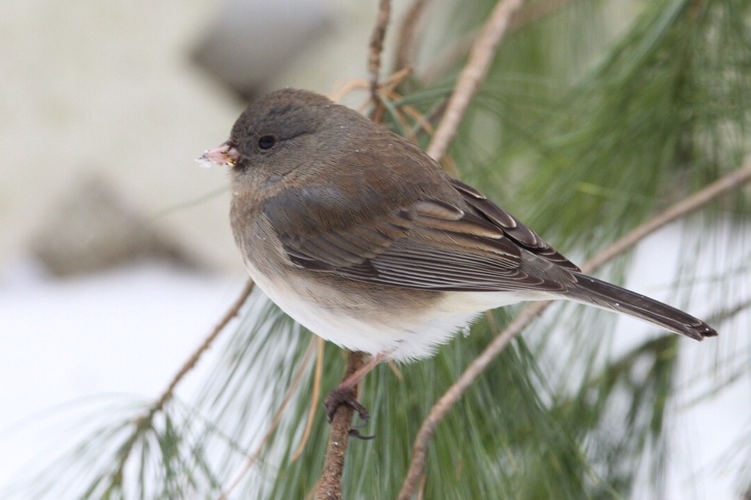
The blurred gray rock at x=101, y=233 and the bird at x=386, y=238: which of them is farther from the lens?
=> blurred gray rock
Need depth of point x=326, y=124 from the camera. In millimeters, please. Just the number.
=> 374
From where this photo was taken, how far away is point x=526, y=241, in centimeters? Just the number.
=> 36.0
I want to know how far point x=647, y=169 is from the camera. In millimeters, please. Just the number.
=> 395
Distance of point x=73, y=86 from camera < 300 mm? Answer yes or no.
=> No.
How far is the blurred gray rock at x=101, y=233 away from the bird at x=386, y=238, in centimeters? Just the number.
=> 36.8
